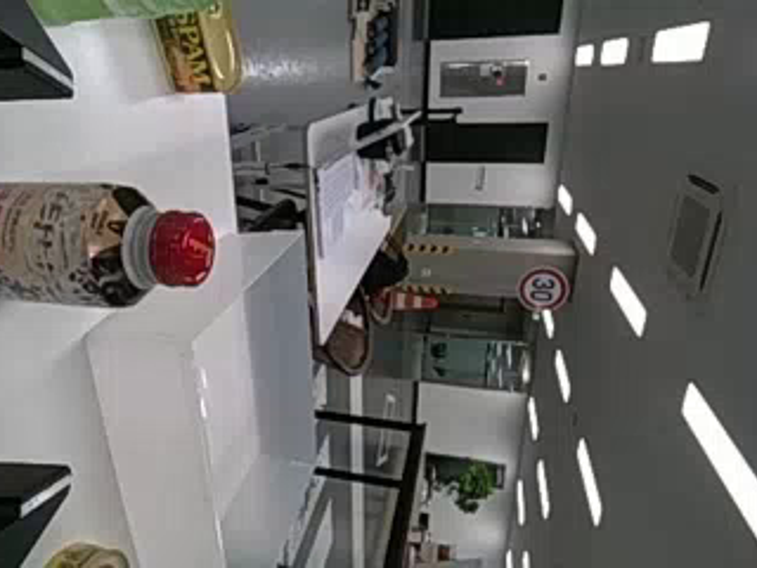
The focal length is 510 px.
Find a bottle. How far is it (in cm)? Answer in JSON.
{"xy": [57, 242], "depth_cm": 23.9}
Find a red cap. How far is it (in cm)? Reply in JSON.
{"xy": [183, 240], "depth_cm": 24.4}
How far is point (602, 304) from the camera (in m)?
6.341
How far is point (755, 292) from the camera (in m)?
3.054
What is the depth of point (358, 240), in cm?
181.4
